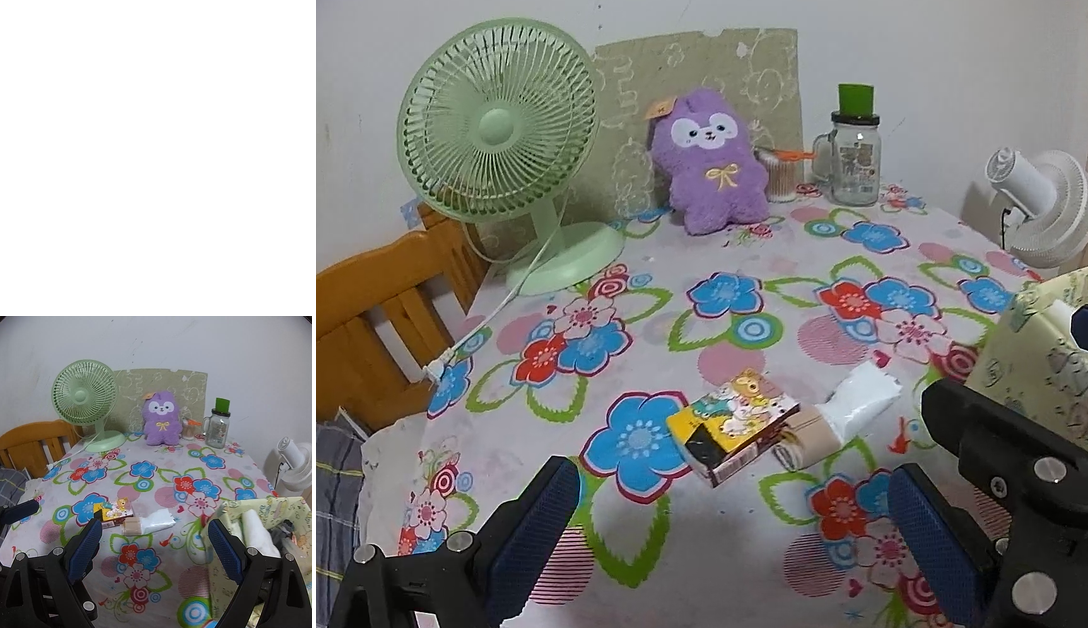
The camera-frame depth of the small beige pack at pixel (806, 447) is 8.3 inches.
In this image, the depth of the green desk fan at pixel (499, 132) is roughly 11.8 inches.
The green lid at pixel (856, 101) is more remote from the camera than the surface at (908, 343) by 6.4 inches.
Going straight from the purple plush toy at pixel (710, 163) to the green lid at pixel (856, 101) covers 9.0 inches.
